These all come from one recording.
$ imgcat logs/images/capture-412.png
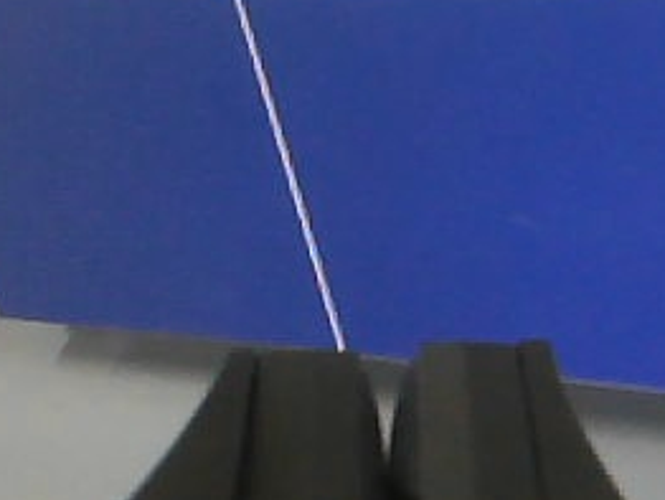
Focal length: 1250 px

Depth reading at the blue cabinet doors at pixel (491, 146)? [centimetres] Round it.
approximately 98 cm

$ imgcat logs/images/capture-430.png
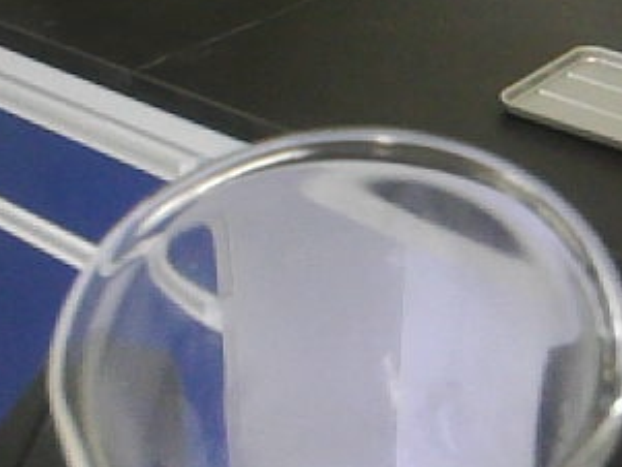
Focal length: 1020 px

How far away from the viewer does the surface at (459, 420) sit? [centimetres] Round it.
approximately 12 cm

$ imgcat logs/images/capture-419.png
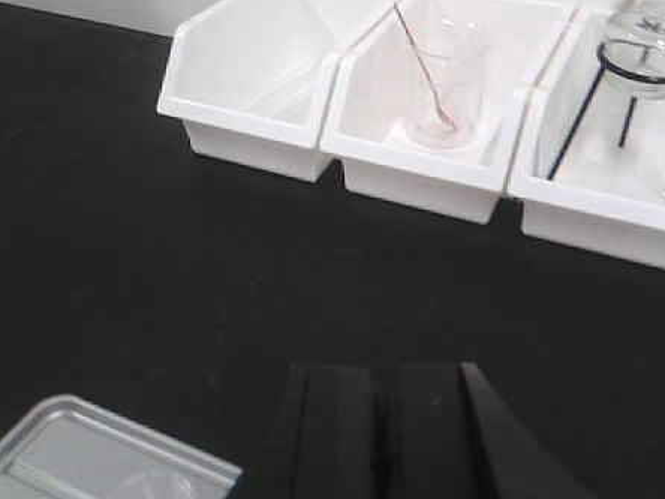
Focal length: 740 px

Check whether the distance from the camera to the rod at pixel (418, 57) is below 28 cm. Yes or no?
no

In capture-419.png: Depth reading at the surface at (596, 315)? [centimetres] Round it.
approximately 53 cm

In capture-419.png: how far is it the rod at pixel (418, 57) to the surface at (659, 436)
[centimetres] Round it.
approximately 38 cm

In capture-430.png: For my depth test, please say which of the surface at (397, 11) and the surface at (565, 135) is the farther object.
the surface at (397, 11)

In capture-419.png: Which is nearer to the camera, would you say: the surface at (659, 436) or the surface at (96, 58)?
the surface at (659, 436)

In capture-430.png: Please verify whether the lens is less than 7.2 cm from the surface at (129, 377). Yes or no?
no

